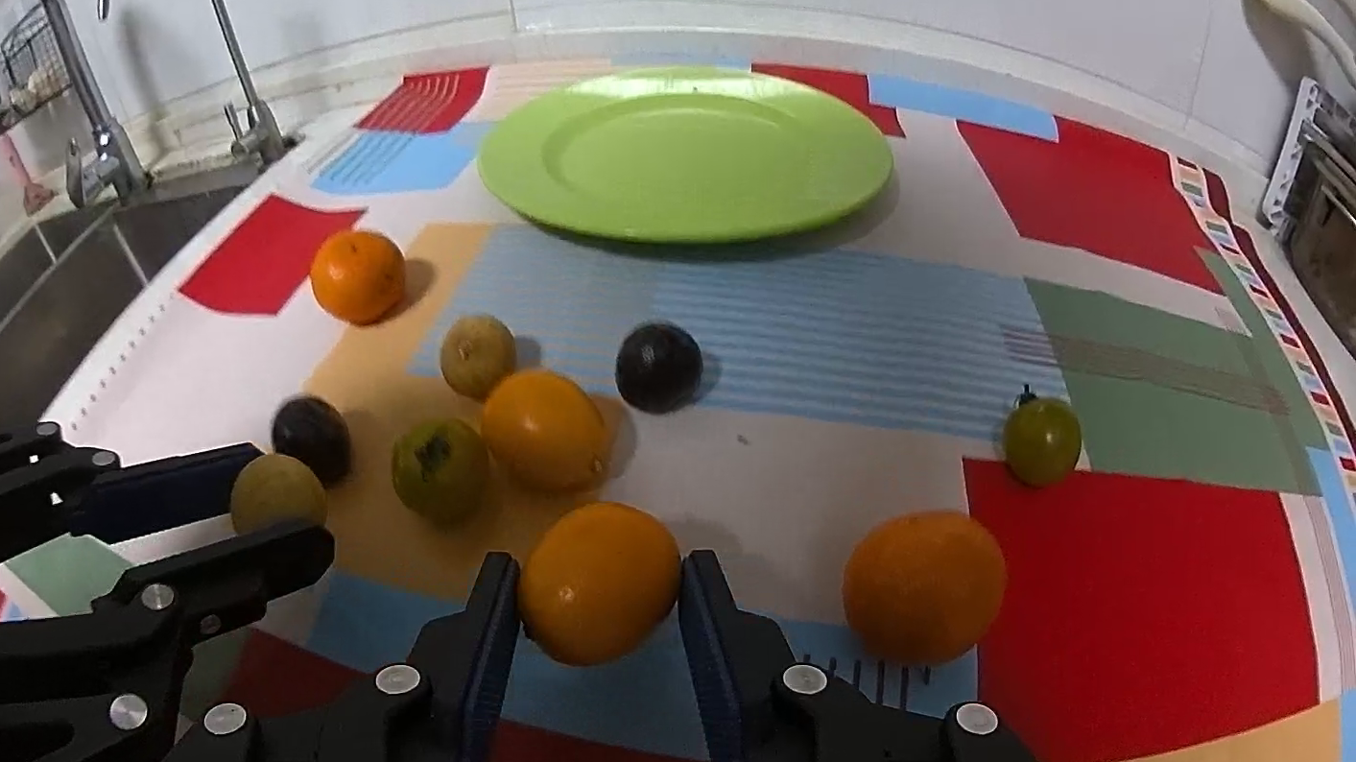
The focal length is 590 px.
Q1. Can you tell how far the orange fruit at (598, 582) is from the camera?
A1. About 104 mm

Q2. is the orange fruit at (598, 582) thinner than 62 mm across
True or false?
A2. True

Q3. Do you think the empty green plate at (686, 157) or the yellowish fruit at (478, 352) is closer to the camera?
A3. The yellowish fruit

